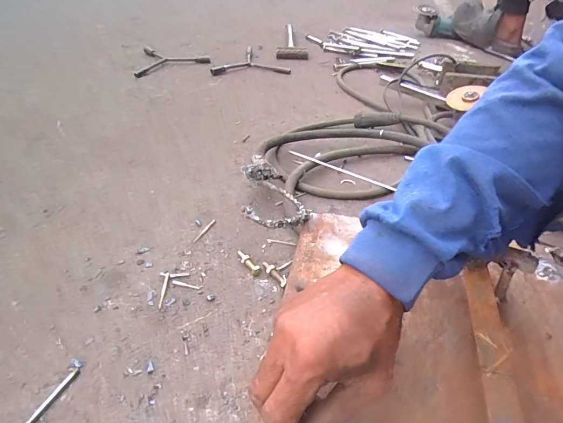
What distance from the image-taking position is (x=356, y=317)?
0.766ft

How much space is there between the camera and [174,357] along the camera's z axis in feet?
1.20

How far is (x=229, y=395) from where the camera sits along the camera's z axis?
339mm

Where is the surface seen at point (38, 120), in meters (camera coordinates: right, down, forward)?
(-0.503, -0.188, 0.762)

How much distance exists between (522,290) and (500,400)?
159mm

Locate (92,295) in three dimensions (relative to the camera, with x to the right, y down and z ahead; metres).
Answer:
(-0.216, 0.096, 0.421)

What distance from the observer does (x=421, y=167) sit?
0.897 ft

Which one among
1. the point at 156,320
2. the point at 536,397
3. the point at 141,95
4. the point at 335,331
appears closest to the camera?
the point at 335,331

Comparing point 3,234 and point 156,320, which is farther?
point 3,234

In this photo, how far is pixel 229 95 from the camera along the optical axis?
2.879 ft

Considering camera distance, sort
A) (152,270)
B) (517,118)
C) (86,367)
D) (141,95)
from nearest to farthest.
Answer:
(517,118) → (86,367) → (152,270) → (141,95)

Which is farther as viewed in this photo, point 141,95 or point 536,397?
point 141,95

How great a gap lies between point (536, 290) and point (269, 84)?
757 mm

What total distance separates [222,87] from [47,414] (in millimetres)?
769

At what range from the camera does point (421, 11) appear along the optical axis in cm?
129.1

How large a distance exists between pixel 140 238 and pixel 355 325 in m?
0.36

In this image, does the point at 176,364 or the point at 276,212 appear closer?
the point at 176,364

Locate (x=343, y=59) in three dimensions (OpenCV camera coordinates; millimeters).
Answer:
(182, -447, 1086)

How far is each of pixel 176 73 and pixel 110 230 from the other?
0.63 meters

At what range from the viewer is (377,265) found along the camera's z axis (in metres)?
0.25

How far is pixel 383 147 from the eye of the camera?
66.7 cm

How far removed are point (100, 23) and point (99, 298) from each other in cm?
135.4

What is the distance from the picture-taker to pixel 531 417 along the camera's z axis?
0.30 metres
